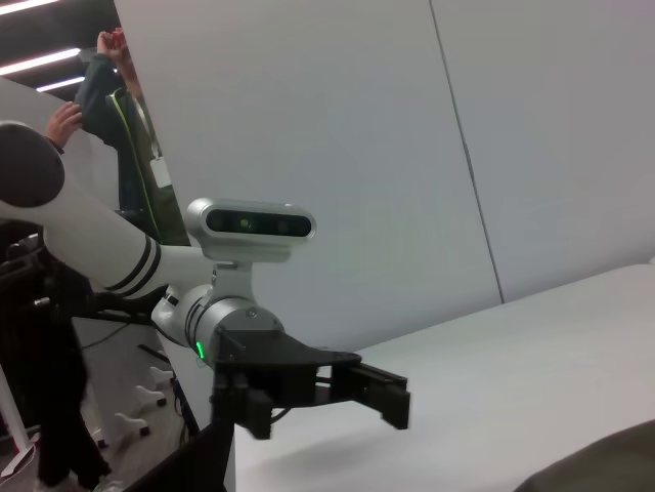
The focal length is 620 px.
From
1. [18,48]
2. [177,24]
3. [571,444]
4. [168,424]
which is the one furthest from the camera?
[18,48]

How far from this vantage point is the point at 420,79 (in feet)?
2.878

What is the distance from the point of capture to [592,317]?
0.730 m

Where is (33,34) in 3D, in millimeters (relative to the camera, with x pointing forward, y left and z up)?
(4226, 2031, 1438)

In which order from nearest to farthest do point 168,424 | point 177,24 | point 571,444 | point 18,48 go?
point 571,444 → point 177,24 → point 168,424 → point 18,48

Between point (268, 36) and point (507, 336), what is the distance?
0.504 metres

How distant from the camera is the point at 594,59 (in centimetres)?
90.0

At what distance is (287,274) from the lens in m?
0.881

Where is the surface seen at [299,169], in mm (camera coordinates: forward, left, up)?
(869, 49, 109)

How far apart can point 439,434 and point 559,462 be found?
13.0cm

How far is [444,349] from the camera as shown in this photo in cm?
76.9

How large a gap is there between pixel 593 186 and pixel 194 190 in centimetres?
57.5

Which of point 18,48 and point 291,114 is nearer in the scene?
point 291,114

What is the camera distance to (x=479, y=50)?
882mm

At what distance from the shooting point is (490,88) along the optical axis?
89.0 cm

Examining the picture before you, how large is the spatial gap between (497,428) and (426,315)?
0.403 m

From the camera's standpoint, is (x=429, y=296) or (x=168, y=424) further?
(x=168, y=424)

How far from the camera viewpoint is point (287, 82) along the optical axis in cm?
85.7

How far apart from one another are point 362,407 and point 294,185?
34.9 centimetres

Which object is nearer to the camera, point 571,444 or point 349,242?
point 571,444

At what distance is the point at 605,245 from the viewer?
92.6 cm

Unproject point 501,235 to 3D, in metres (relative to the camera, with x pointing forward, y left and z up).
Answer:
(0.914, -0.247, 0.018)

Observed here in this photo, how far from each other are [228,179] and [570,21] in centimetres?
53.5
